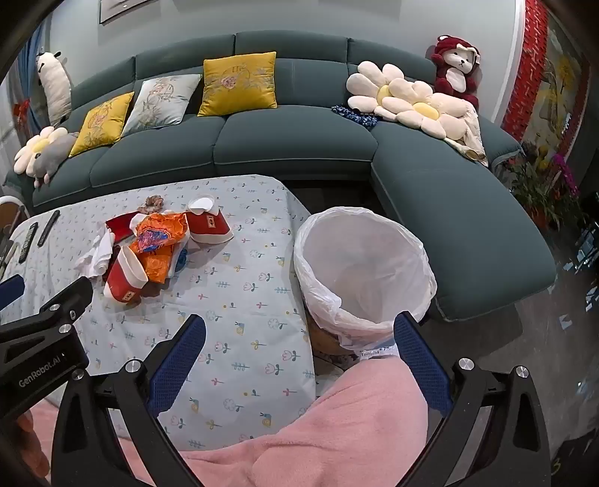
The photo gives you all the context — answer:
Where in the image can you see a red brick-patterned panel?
(528, 63)

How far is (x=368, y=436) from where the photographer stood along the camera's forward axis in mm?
164

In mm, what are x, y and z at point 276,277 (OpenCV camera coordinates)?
(-41, 41, 375)

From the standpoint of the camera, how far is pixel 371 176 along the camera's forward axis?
3.118ft

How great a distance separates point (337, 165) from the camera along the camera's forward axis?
0.941 metres

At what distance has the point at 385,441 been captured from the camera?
155 mm

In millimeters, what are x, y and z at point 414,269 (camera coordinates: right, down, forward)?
(219, 34, 409)

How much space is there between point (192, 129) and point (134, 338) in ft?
3.156

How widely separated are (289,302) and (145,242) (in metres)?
0.265

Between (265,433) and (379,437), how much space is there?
14.3cm

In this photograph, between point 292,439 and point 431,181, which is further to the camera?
point 431,181

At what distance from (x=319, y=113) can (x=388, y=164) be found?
0.468 m

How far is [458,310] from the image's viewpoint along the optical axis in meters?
0.470

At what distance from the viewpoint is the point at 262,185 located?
538 mm

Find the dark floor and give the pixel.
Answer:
(553, 337)

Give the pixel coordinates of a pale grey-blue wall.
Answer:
(337, 18)

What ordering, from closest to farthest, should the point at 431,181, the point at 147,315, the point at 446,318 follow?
1. the point at 147,315
2. the point at 446,318
3. the point at 431,181

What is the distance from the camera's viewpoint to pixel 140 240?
0.329 meters

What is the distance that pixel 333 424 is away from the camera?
0.188 metres

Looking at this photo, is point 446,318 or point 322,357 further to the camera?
point 446,318

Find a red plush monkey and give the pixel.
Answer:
(456,69)
